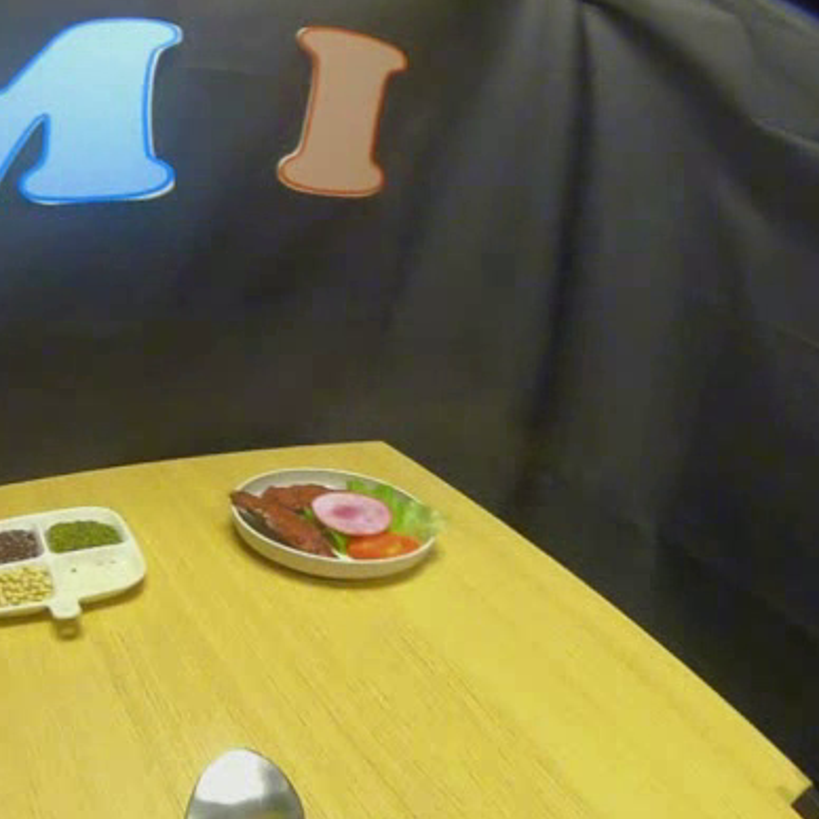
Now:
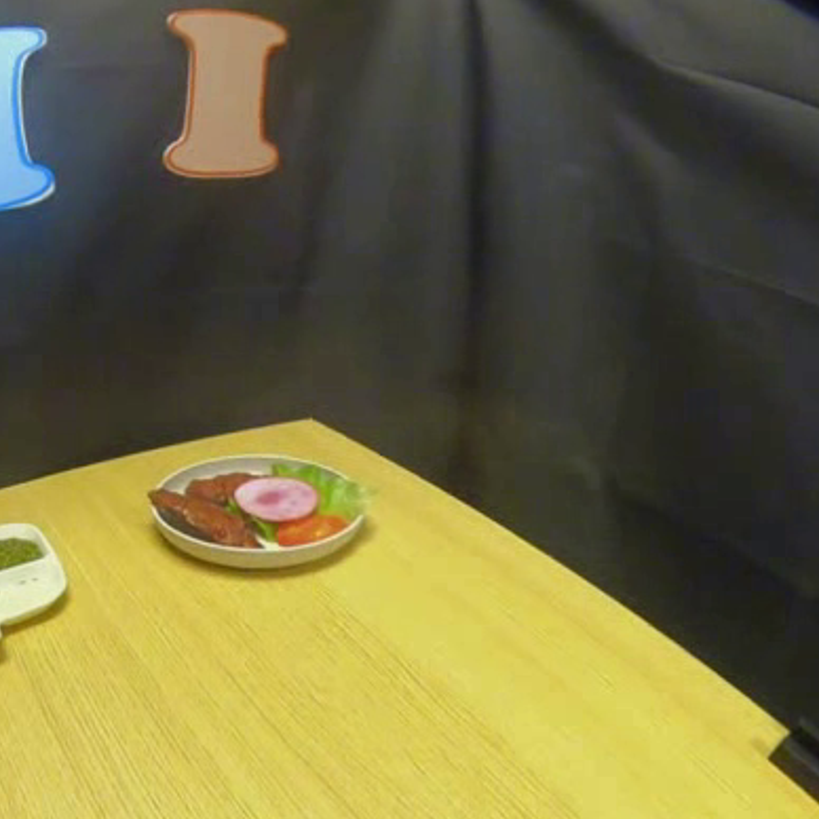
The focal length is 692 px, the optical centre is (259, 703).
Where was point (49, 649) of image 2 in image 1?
[124, 630]
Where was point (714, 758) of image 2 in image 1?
[742, 799]
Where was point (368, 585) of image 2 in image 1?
[433, 604]
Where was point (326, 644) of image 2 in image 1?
[393, 656]
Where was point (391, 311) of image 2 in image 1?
[475, 345]
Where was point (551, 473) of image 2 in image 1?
[609, 518]
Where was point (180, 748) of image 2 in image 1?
[251, 738]
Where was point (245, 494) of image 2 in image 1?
[322, 506]
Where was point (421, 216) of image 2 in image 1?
[516, 256]
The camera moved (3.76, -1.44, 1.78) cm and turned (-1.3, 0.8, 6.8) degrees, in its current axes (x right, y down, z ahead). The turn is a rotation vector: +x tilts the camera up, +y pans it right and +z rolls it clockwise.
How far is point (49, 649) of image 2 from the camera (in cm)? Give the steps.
In image 1: (124, 630)
Lens distortion: too large to triangulate
Depth ≈ 48.0 cm
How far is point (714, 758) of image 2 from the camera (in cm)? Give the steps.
In image 1: (742, 799)
Lens distortion: too large to triangulate
Depth ≈ 36.7 cm
